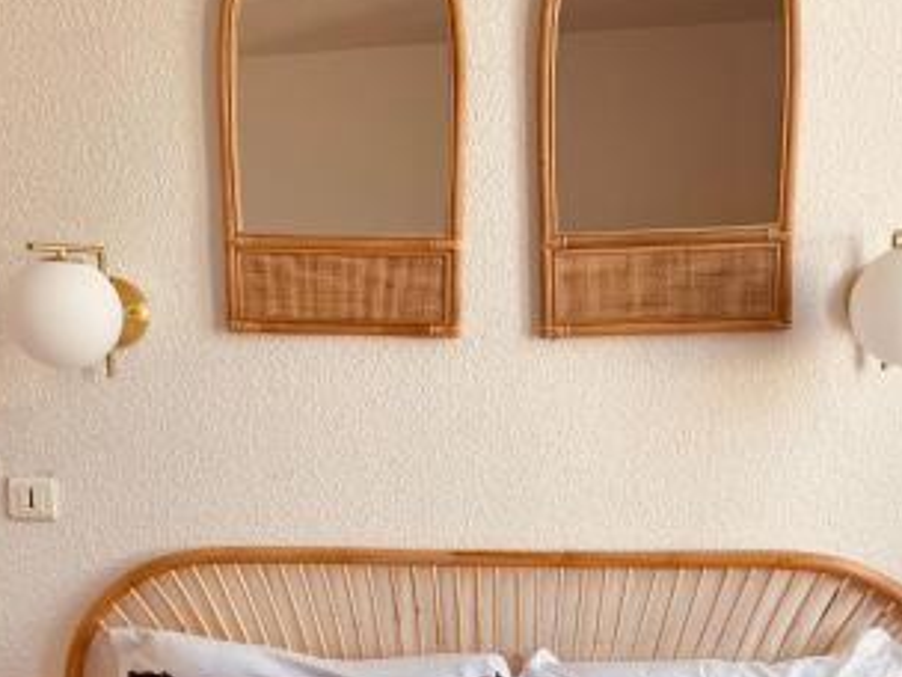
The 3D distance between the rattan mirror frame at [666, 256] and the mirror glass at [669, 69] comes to 0.28 meters.
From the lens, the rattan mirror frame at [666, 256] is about 2.00 meters away.
